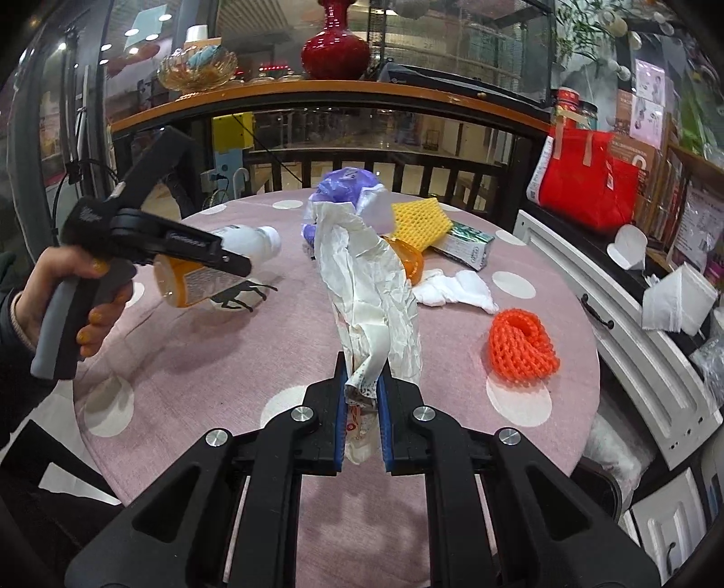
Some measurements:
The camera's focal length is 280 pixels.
* **nearer to lens (the dark railing at (407,162) / the green carton at (466,247)):** The green carton
* **the surface at (352,158) camera depth:** 115.2 centimeters
* **less depth (the surface at (464,267) vs the surface at (377,492)):** The surface at (377,492)
* **depth at the crumpled white plastic bag at (376,289):** 12.7 centimeters
* **closer to camera (the surface at (329,155) vs the surface at (449,250)):** The surface at (449,250)
* **the surface at (568,233) or the surface at (288,308) in front:** The surface at (288,308)
